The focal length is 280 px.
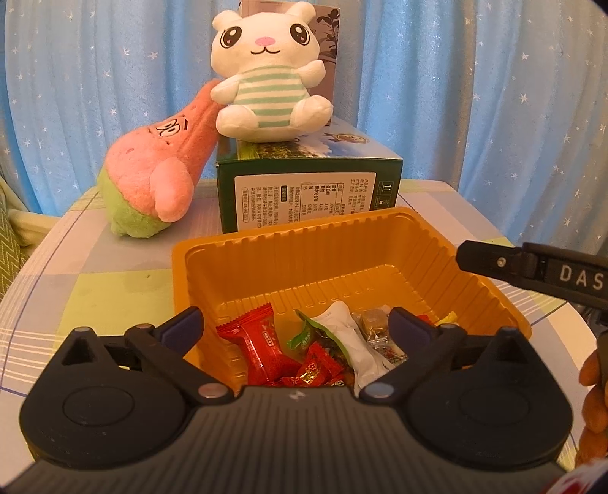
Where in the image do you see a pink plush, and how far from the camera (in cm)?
[159, 171], 30.7 cm

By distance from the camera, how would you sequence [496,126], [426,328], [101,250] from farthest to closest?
[496,126]
[101,250]
[426,328]

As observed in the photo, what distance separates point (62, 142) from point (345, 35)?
0.91 meters

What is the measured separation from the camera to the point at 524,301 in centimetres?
29.6

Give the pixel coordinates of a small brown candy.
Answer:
(372,319)

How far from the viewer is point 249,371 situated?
0.20m

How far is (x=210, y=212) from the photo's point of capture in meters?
0.42

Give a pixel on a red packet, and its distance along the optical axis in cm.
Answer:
(261, 350), 20.7 cm

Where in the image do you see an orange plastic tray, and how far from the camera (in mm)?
[379,242], 326 mm

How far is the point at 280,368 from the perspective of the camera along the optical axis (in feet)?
0.66

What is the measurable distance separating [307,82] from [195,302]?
9.69 inches

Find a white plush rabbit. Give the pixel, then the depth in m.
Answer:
[266,76], 0.254 m

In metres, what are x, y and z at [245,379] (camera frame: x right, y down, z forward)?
(-0.042, 0.116, 0.214)

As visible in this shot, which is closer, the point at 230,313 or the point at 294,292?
the point at 230,313

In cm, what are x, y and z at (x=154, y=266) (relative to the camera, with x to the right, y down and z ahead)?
(-17.3, 3.2, 31.6)

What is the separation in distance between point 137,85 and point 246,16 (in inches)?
16.07

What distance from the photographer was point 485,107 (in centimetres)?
52.4

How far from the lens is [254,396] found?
2.26 inches

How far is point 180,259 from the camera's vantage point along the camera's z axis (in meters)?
0.23

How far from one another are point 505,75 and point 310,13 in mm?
556

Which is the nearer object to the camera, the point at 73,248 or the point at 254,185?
the point at 254,185

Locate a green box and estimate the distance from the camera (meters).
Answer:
(308, 186), 0.293 meters

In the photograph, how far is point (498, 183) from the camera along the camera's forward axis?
2.049 ft
